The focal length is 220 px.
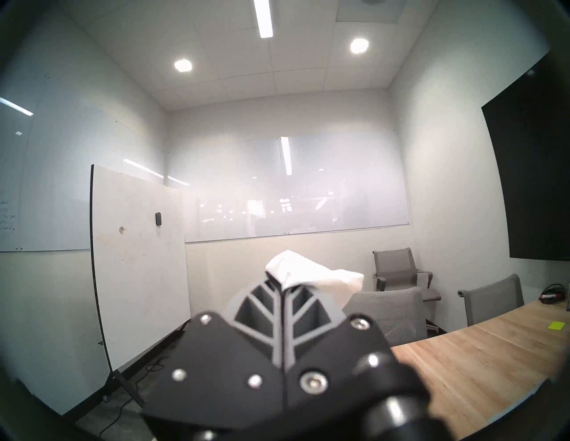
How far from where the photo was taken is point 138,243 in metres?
1.73

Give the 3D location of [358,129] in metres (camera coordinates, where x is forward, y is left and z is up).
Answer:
(2.657, -0.947, 1.136)

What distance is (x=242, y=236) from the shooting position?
262.0 cm

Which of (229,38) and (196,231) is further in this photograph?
(196,231)

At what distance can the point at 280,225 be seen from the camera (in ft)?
8.54

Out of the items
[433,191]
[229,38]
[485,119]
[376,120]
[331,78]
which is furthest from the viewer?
[376,120]

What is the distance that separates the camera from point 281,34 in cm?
179.7

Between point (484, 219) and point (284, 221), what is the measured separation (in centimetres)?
190.9

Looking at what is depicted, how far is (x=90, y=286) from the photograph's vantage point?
144.6cm

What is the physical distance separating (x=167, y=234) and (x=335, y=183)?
1.98 metres

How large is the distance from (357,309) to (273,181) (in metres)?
1.95

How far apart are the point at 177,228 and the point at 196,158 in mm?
991

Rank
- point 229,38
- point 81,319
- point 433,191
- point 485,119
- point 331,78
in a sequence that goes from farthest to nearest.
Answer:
point 331,78 > point 433,191 > point 229,38 > point 81,319 > point 485,119

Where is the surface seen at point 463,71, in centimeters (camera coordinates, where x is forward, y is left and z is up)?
(130.1, -137.5, 112.6)

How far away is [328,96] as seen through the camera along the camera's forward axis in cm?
272.6

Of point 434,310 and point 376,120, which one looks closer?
point 434,310

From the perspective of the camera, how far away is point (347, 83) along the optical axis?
2.57m

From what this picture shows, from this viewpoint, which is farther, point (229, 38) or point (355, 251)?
point (355, 251)

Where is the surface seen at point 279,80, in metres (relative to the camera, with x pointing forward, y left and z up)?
(2.465, 0.051, 1.659)

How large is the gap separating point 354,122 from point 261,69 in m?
1.29

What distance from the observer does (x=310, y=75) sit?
7.903ft

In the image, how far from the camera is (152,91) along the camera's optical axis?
234.4cm

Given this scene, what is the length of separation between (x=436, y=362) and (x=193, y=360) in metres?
0.87
